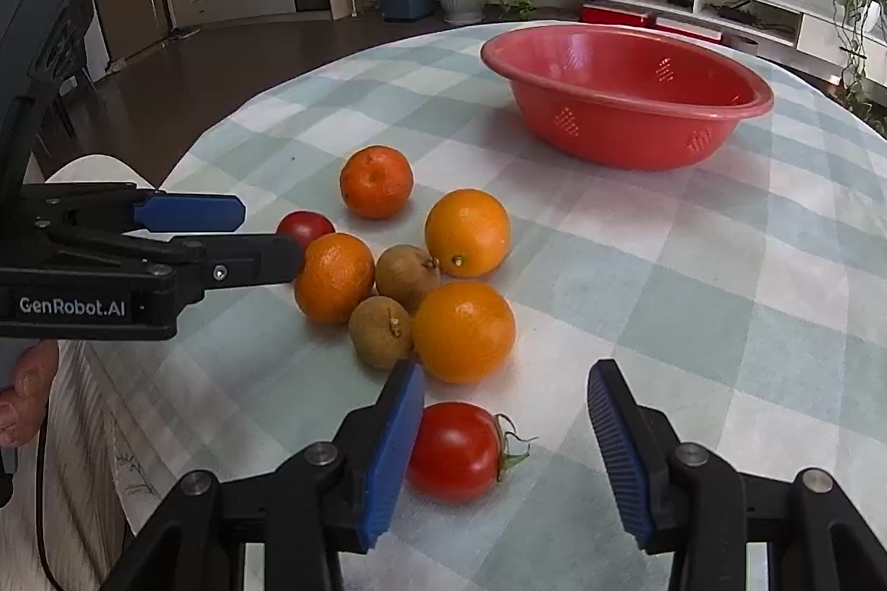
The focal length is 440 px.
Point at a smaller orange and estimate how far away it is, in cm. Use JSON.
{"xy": [376, 182], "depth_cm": 21.8}
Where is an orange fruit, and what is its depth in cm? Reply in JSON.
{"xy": [464, 325], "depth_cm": 14.7}
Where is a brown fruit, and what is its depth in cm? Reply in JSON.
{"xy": [379, 322], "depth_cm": 15.6}
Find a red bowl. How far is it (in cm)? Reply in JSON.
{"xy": [620, 97], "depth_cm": 19.9}
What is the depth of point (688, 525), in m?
0.060
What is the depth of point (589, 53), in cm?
33.7
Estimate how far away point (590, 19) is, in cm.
201.9
